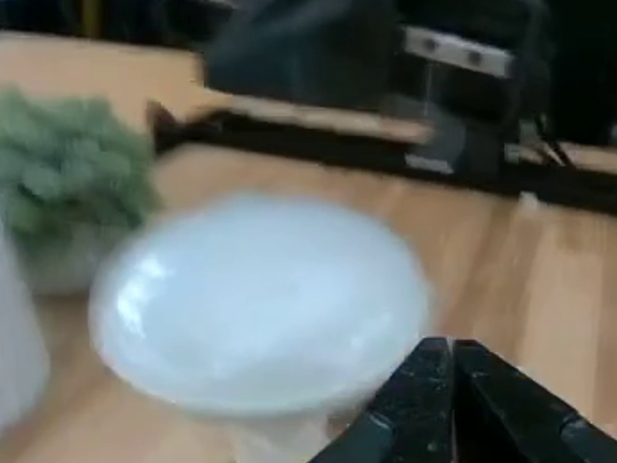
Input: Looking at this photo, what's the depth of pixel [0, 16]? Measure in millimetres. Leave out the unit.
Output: 2567
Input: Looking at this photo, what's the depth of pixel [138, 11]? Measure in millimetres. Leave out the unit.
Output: 2279
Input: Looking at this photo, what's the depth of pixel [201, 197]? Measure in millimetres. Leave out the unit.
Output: 601
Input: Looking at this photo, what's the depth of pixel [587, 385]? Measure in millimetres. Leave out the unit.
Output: 348
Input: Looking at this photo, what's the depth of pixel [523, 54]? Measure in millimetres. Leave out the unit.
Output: 223
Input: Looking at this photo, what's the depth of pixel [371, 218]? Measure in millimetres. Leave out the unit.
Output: 553
